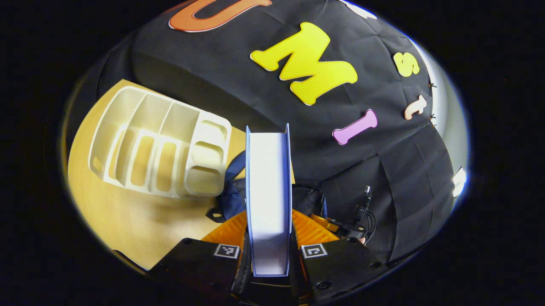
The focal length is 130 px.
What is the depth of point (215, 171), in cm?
29.7
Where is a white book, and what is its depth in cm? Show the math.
Pixel: (267, 145)
Endpoints: (246, 200), (291, 200)
Span in the image = 291 - 246 = 45 px
Actual span ~ 3.8 cm
Depth = focal length * actual span / span in the image = 130 * 3.8 / 45 = 11.0 cm
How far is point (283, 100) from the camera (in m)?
0.491
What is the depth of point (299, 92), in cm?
45.6
